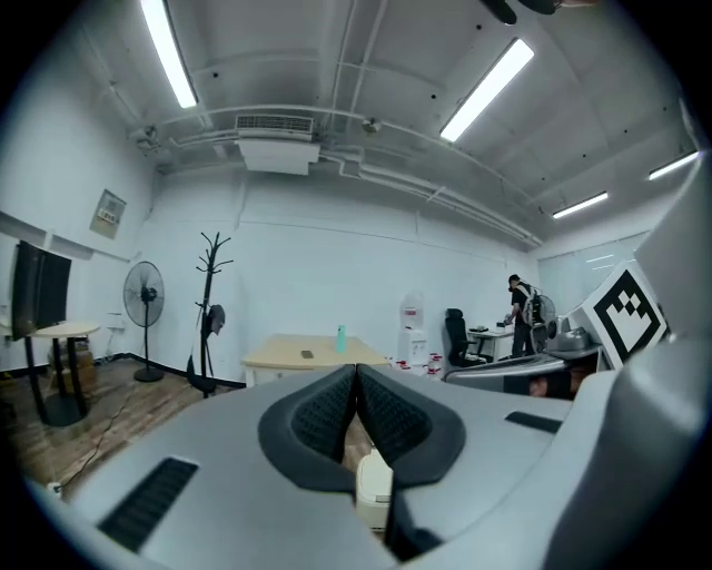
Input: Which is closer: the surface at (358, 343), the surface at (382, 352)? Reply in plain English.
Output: The surface at (358, 343), I think.
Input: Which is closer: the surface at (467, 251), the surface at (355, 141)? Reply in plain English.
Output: The surface at (355, 141), I think.
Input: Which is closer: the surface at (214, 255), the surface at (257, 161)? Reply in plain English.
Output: The surface at (214, 255), I think.
